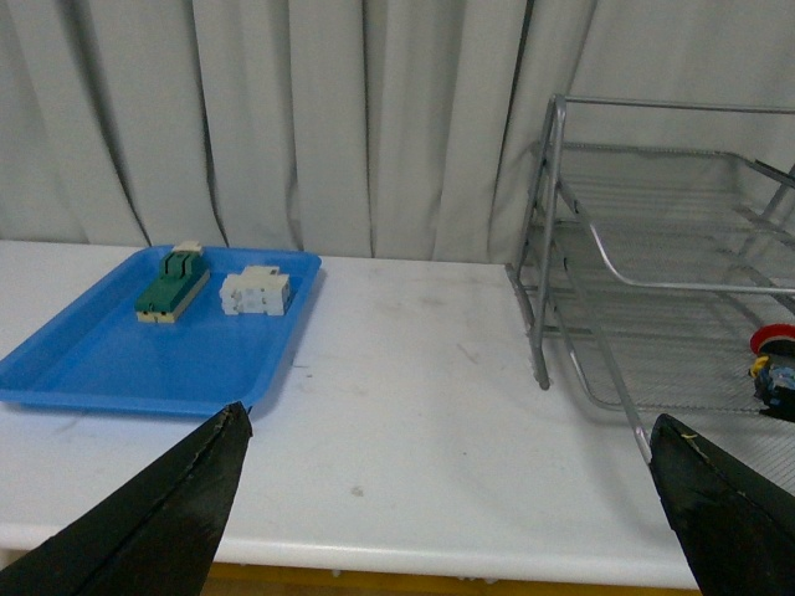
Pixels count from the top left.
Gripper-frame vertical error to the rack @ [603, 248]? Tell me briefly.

Move the gripper 0.082 metres down.

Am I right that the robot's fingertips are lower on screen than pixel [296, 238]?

Yes.

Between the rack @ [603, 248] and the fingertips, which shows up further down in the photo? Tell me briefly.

The fingertips are further down in the photo.

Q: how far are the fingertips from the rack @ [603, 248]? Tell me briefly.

Close to 0.319 metres.

